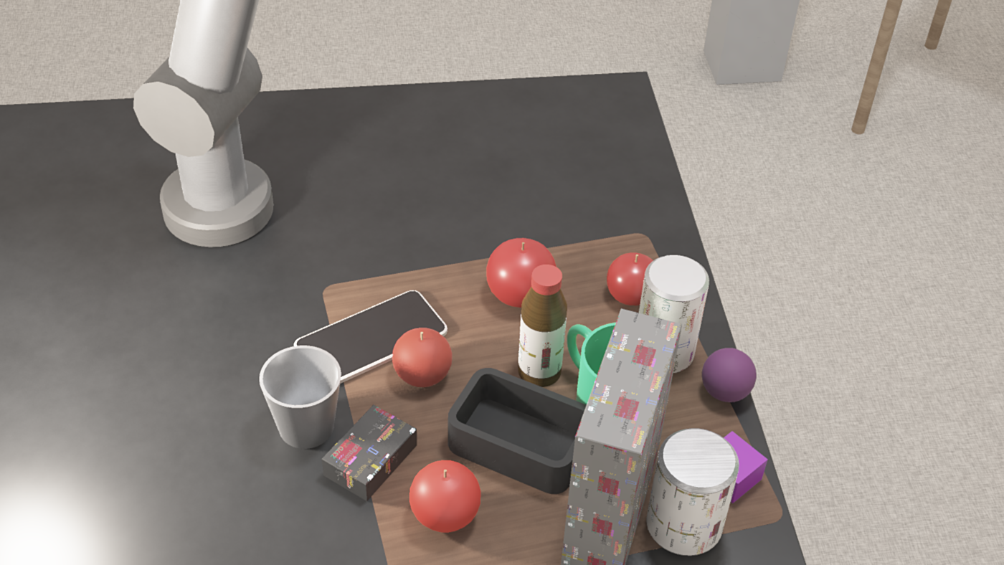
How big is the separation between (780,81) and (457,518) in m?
1.928

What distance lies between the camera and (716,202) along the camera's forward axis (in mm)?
2663

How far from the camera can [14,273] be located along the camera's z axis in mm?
1514

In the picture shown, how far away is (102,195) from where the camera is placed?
160.8 centimetres

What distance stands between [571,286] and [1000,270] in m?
1.348

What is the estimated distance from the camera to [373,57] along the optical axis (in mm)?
2961

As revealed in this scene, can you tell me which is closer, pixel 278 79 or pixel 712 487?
pixel 712 487

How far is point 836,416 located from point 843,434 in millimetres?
39

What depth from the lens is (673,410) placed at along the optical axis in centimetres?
140.4

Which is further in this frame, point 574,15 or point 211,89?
point 574,15

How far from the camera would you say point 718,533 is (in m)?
1.273

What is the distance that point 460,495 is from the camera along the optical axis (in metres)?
1.253

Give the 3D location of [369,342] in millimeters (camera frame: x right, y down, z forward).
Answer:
(-143, 65, 1446)

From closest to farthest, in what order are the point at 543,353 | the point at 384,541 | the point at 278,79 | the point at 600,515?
the point at 600,515, the point at 384,541, the point at 543,353, the point at 278,79

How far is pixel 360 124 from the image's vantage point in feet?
5.624

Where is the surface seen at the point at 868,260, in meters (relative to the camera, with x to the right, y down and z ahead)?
(0.701, -0.042, 2.561)

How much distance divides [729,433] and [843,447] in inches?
38.44
